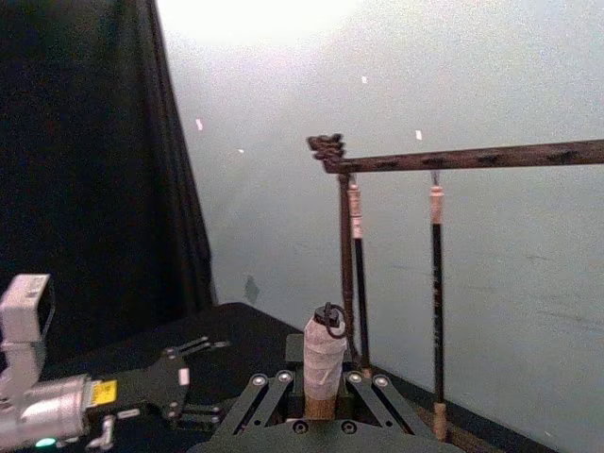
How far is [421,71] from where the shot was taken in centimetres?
44.3

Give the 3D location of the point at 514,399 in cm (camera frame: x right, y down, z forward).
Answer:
(25.6, 20.6, 43.9)

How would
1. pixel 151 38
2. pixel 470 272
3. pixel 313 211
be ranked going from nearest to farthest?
pixel 470 272, pixel 313 211, pixel 151 38

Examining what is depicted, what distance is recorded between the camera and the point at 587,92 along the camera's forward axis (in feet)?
1.073

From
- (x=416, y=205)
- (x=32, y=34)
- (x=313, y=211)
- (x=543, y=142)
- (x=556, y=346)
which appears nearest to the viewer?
(x=543, y=142)

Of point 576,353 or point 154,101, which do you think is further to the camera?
point 154,101

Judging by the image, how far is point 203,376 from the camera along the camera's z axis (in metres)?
0.631

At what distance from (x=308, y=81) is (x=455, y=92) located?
0.253 m

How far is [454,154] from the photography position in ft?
0.877

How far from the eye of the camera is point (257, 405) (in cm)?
12.1

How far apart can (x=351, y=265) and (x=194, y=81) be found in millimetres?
707

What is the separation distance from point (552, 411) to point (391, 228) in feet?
0.916

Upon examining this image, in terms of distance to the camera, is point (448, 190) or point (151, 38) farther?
point (151, 38)

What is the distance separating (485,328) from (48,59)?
992mm

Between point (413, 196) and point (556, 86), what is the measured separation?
7.64 inches

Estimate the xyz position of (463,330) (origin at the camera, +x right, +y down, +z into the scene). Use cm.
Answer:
(21.0, 13.3, 47.3)

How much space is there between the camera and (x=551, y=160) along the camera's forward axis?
0.725 feet

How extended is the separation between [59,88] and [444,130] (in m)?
0.835

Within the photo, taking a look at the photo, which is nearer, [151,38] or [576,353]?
[576,353]

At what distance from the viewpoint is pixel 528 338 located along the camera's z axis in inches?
16.23

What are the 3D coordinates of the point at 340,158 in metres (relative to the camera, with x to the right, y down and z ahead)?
(0.039, -0.067, 0.361)

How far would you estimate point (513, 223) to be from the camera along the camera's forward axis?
39.9 cm

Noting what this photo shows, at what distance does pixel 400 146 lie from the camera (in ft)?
1.600
